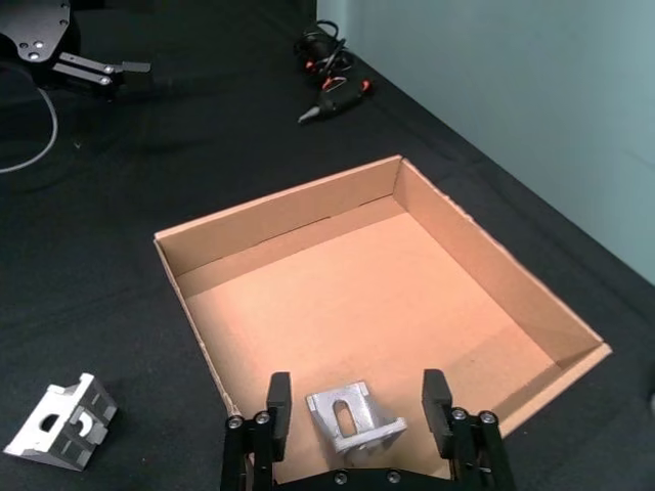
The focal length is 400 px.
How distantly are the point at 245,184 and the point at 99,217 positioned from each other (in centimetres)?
11.7

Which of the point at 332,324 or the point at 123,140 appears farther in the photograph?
the point at 123,140

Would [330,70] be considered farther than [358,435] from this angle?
Yes

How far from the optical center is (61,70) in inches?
10.51

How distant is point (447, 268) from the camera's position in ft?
1.020

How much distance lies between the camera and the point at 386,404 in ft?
0.777

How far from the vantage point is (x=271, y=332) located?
0.852ft

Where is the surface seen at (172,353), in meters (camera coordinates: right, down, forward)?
(-0.094, 0.065, 0.245)

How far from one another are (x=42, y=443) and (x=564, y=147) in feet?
2.324

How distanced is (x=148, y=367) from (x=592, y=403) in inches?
10.78

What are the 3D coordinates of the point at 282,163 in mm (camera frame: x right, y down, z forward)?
(-41, -78, 378)

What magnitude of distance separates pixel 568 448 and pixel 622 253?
48.8 cm

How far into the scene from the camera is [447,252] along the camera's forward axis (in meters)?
0.320

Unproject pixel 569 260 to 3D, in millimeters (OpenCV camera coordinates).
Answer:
(201, 12, 330)

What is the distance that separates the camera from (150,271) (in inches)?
11.12

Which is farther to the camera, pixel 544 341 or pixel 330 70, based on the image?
pixel 330 70

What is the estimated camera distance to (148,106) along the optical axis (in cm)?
41.6

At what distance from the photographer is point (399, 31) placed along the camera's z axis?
851 millimetres

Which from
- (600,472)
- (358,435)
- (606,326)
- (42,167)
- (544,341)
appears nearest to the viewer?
(358,435)

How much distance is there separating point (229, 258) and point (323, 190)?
0.285 feet

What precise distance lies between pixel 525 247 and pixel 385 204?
122 millimetres

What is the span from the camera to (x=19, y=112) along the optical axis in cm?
38.7

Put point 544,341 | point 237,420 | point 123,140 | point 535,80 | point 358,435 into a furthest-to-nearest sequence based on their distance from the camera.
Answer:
point 535,80 → point 123,140 → point 544,341 → point 358,435 → point 237,420
